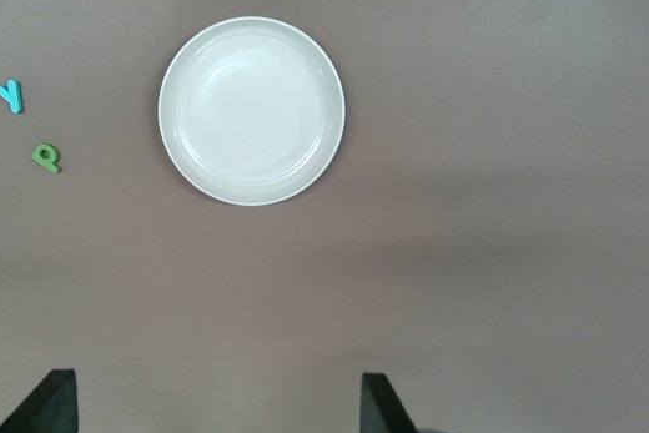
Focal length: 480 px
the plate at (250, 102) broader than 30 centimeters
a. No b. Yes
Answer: a. No
